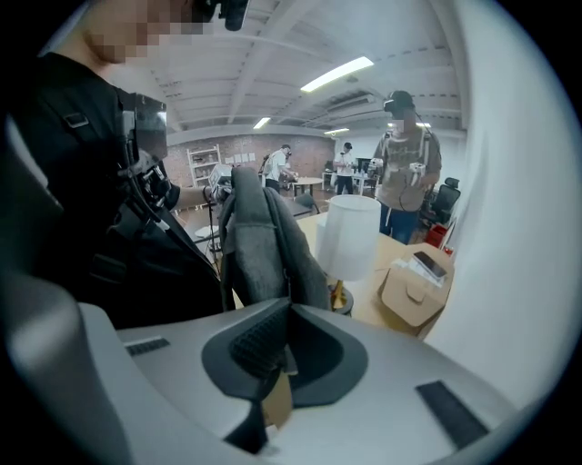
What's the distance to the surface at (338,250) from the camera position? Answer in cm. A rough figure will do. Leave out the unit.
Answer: 30
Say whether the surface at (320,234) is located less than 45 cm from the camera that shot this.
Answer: no
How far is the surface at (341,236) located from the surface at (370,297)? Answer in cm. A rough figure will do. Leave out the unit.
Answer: 37
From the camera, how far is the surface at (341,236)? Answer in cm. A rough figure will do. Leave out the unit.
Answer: 29
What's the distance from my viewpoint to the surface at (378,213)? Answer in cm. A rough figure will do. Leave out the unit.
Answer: 26
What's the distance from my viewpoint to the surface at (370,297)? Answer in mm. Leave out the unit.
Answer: 468
